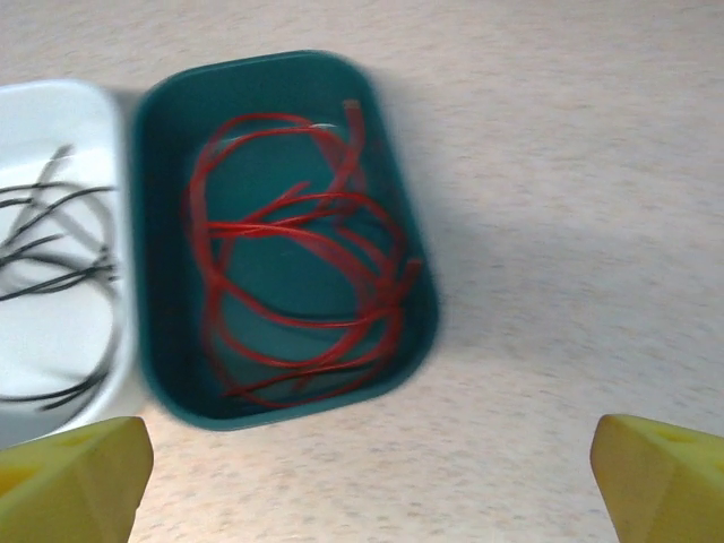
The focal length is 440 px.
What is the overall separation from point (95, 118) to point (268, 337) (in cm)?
20.7

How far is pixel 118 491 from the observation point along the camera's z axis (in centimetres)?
8.4

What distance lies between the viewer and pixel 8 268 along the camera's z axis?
0.312 m

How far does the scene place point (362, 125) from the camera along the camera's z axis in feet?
1.031

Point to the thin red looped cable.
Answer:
(300, 283)

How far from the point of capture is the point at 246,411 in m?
0.272

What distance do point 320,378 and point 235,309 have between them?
7.5 centimetres

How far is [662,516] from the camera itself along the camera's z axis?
7.4 centimetres

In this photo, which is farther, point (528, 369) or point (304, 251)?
point (304, 251)

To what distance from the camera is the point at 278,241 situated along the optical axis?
322 mm

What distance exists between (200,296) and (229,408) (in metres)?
0.080

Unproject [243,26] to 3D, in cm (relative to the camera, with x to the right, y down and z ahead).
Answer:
(-11.3, -23.6, 41.5)

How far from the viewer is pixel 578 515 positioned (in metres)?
0.256

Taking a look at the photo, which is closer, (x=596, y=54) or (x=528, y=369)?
(x=528, y=369)

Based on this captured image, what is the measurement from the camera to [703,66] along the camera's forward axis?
15.68 inches

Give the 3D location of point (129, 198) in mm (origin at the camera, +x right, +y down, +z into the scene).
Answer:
(-140, -47, 264)

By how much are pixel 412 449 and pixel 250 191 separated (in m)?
0.218

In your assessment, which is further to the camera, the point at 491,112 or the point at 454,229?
the point at 491,112
